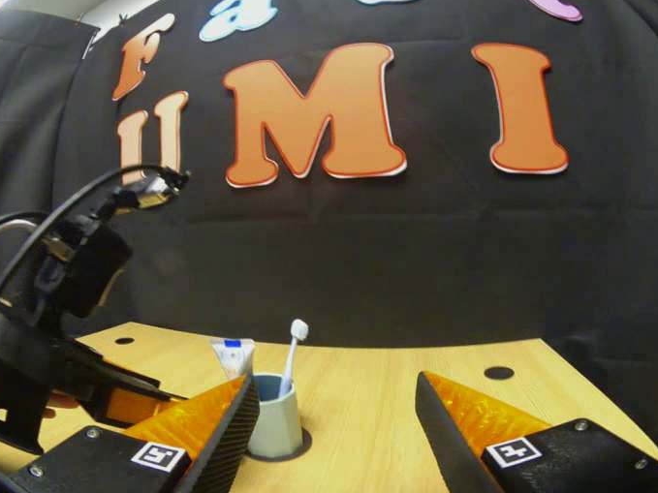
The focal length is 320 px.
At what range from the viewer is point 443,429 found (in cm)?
9.2

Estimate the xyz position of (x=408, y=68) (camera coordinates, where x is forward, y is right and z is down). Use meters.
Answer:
(0.464, 0.144, -0.368)

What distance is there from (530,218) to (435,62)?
0.361m

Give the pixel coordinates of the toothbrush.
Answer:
(292, 353)

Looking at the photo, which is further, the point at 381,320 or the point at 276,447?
the point at 381,320

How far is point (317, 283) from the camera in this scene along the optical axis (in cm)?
57.9

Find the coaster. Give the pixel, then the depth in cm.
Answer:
(301, 449), 26.6 cm

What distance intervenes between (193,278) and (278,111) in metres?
0.452

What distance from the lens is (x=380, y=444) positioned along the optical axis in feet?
0.879

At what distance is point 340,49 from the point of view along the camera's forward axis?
1.613ft

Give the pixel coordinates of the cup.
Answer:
(273, 418)

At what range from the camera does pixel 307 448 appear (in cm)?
26.7

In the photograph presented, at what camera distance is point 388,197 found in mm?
519

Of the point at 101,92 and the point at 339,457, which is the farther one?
the point at 101,92

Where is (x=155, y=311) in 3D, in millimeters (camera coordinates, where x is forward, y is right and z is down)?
(720, -464, 197)

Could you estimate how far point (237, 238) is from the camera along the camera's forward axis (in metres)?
0.616

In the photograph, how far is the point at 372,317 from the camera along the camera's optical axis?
557 mm

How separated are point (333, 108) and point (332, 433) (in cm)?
57.1

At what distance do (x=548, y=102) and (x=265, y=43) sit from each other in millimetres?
597

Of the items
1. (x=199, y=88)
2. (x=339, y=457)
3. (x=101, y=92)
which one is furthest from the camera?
(x=101, y=92)
